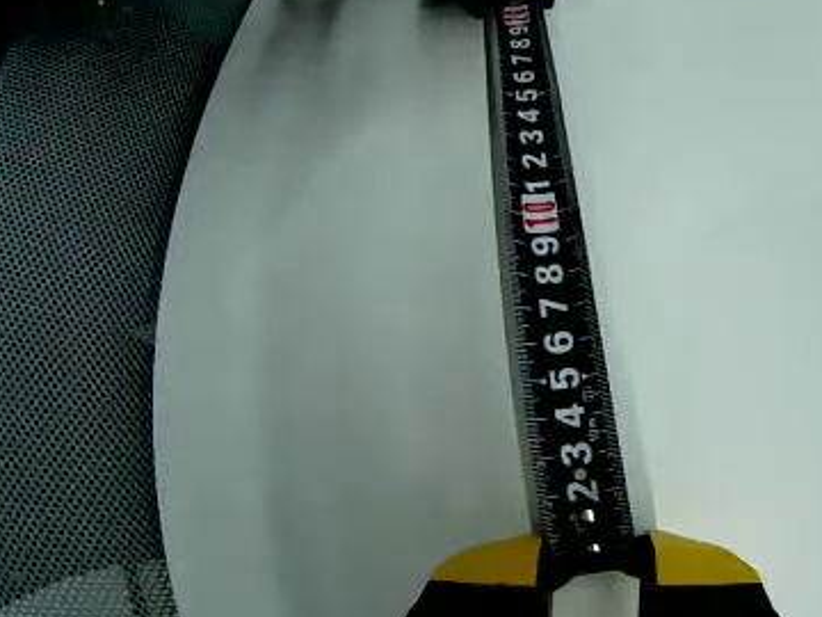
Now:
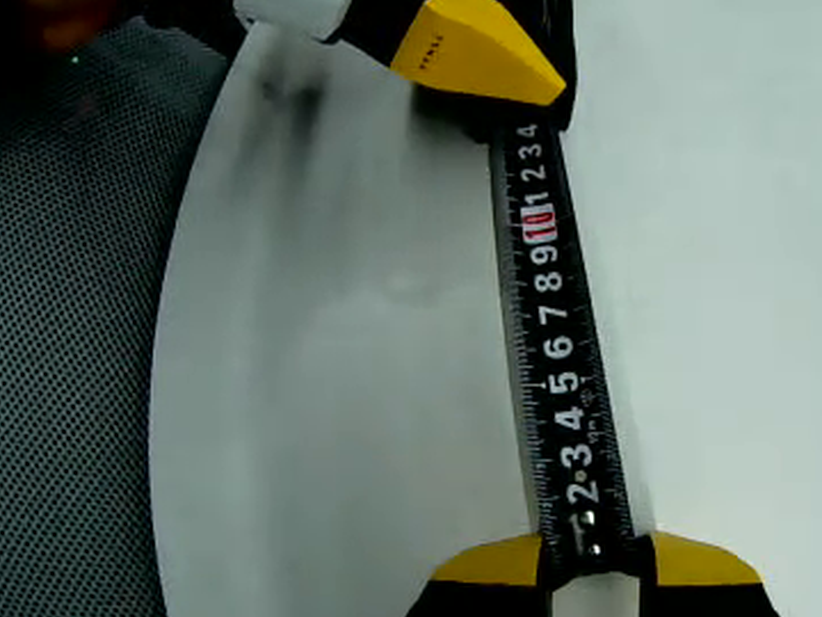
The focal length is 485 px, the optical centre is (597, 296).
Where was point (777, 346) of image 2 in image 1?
[740, 170]
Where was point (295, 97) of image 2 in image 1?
[316, 6]
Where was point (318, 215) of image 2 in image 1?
[337, 86]
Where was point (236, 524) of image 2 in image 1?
[229, 355]
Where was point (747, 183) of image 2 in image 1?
[713, 52]
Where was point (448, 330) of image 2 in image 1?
[446, 157]
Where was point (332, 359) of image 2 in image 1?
[340, 191]
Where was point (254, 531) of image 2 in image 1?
[246, 357]
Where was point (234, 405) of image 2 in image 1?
[243, 245]
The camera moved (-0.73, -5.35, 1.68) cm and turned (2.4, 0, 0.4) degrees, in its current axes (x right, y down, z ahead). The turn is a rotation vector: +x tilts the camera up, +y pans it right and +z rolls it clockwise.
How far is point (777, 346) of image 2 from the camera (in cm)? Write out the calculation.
In image 1: (740, 170)
Lens distortion: too large to triangulate
Estimated depth: about 14.6 cm
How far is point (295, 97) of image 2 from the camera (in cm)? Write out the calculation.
In image 1: (316, 6)
Lens distortion: too large to triangulate
Estimated depth: about 19.4 cm
